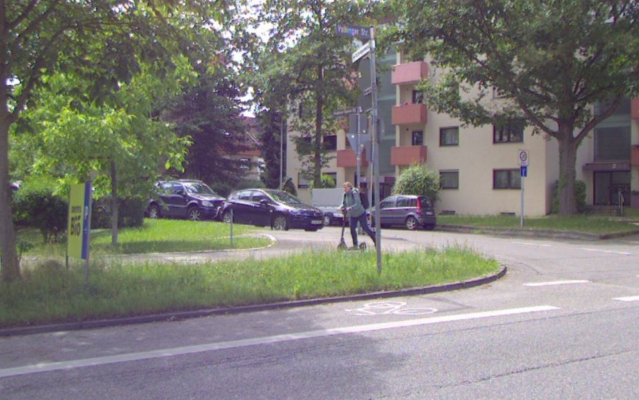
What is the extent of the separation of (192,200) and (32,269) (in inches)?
685

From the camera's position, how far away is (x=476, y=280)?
11748 mm

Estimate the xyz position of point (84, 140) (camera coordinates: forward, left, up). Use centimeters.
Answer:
(1393, 513, 124)

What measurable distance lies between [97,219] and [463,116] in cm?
1992

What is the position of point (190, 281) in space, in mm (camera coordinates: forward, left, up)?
(9242, 1831, -1100)

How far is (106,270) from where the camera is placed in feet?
30.3

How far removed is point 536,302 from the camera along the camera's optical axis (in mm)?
9612

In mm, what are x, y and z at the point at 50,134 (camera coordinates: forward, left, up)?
(13482, 5720, 1331)

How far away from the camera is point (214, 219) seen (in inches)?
897

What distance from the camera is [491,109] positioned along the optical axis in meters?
34.9

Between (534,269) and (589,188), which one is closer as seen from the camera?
(534,269)

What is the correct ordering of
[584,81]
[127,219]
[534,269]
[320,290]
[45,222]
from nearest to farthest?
[320,290], [534,269], [45,222], [127,219], [584,81]

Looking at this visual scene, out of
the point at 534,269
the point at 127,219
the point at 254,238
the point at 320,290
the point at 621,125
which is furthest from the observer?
the point at 621,125

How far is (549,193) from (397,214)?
13718 mm

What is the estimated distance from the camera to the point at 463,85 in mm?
43111

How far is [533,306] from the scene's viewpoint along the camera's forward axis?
935cm

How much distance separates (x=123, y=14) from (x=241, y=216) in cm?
1529

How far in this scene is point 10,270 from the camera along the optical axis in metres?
8.17

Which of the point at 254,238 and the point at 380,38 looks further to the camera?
the point at 380,38

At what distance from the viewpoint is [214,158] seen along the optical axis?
5254cm

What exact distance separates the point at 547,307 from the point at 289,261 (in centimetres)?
386

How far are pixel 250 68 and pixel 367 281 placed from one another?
28.1m

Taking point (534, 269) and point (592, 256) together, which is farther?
point (592, 256)
